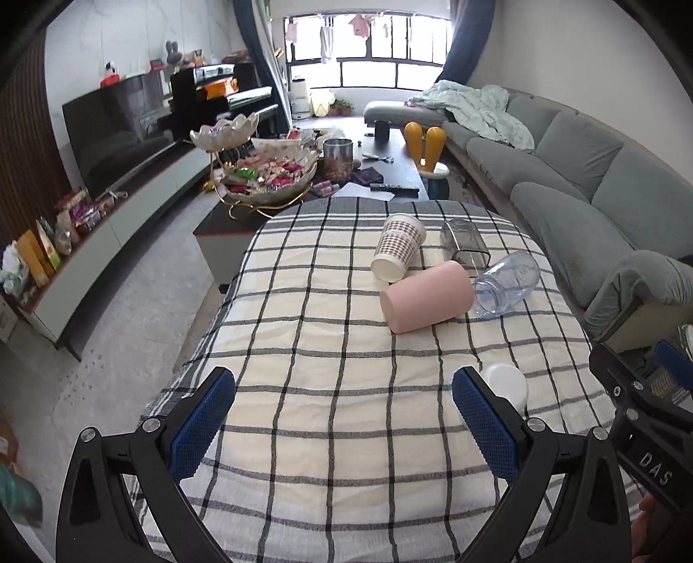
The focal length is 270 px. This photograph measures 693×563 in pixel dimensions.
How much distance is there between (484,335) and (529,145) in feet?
6.55

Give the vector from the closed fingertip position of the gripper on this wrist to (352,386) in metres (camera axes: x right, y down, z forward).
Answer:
(0.011, 0.071, 0.164)

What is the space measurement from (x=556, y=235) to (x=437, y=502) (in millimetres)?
959

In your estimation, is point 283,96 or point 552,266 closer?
point 552,266

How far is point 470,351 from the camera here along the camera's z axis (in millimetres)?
317

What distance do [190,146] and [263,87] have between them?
1.60 m

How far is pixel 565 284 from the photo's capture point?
0.69m

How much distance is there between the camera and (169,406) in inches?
10.29

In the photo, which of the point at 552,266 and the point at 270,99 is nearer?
the point at 552,266

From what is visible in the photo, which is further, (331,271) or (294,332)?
(331,271)

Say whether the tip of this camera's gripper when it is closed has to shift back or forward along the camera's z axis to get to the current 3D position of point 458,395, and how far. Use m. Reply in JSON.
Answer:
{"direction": "back", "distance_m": 0.028}

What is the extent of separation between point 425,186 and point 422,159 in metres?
0.18

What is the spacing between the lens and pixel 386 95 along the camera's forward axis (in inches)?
142.52

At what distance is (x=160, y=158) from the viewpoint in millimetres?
1576

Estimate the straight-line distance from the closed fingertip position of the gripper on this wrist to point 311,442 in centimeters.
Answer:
17.4

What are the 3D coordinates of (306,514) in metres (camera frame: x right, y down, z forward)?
(-0.036, 0.217, 0.194)

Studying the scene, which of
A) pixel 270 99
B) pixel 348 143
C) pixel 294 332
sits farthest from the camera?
pixel 270 99

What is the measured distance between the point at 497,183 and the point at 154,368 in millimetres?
1804

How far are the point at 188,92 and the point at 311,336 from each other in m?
2.52

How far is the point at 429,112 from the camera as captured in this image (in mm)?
1980

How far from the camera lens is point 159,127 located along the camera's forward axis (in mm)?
1598

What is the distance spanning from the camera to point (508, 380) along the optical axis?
0.22 meters

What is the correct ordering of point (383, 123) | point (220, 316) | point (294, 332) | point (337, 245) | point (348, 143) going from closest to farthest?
1. point (294, 332)
2. point (220, 316)
3. point (337, 245)
4. point (348, 143)
5. point (383, 123)

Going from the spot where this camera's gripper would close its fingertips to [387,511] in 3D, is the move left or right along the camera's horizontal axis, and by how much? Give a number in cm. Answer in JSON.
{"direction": "right", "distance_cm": 4.4}

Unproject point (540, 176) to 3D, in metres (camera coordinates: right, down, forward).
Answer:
(1.055, -0.626, 1.026)

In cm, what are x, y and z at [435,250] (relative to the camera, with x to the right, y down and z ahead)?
(16.7, -8.0, 45.7)

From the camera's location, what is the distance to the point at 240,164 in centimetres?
72.0
